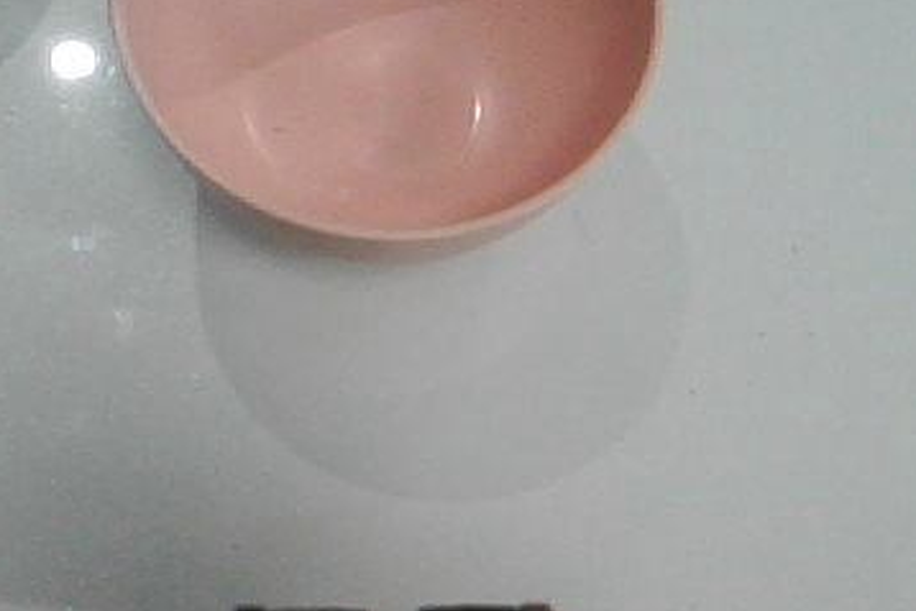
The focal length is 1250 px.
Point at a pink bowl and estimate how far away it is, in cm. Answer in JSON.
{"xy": [387, 6], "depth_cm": 35.6}
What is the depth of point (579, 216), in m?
0.352
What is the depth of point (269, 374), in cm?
33.3
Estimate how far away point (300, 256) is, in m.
0.345
